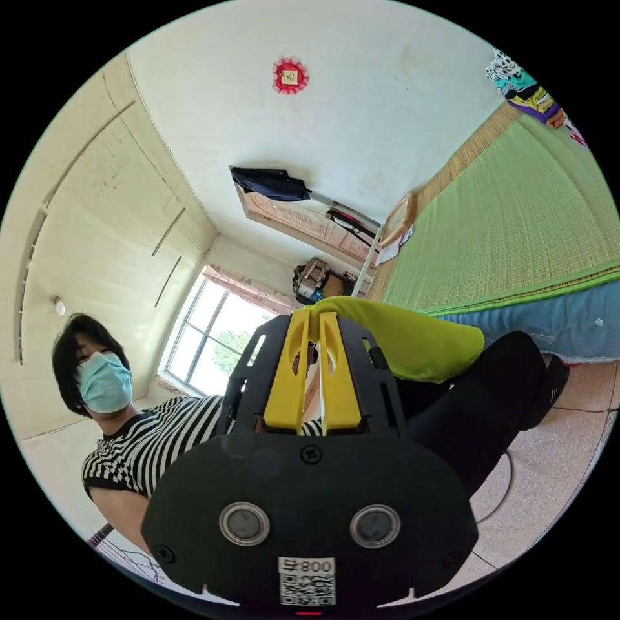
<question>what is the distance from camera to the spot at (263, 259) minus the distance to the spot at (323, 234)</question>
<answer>about 4.3 feet</answer>
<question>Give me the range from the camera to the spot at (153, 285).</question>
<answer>about 8.2 feet</answer>
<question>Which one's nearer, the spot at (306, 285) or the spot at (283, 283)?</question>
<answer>the spot at (306, 285)</answer>
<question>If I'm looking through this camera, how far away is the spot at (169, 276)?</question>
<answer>about 9.2 feet</answer>
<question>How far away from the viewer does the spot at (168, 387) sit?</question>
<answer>about 10.2 feet</answer>
